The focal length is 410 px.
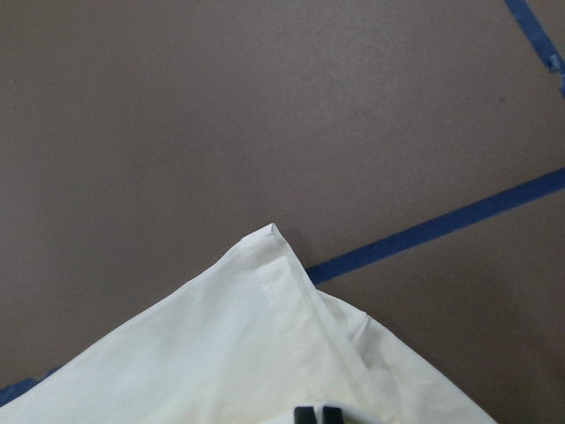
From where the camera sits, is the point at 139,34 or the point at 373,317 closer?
the point at 373,317

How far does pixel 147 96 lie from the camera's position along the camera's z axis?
26.9 cm

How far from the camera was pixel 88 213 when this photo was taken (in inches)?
10.20

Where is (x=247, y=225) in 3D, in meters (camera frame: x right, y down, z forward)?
(-0.021, 0.009, 0.238)

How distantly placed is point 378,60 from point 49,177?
22.3 centimetres

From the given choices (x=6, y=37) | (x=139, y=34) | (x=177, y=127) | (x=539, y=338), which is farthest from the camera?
(x=6, y=37)

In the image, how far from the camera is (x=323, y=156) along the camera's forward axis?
238 mm

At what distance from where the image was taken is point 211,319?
0.22 meters

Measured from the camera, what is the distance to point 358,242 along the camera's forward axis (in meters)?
0.22

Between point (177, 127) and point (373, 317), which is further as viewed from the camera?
point (177, 127)

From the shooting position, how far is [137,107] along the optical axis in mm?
268

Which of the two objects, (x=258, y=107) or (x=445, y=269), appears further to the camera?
(x=258, y=107)

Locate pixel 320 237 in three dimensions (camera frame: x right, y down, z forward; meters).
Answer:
(0.020, 0.015, 0.228)

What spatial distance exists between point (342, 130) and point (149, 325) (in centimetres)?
15.8

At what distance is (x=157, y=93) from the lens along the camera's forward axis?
0.27 metres

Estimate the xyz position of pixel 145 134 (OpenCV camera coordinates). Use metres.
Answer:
(-0.089, -0.049, 0.263)

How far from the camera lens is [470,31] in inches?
9.30

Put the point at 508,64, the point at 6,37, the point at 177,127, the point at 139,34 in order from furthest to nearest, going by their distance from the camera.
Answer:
the point at 6,37 → the point at 139,34 → the point at 177,127 → the point at 508,64

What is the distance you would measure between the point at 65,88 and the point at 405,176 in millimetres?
235

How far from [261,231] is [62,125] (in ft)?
0.53

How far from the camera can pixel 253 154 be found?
246mm

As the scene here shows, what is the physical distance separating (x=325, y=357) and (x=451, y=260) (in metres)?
0.08

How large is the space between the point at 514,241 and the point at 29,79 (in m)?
0.33
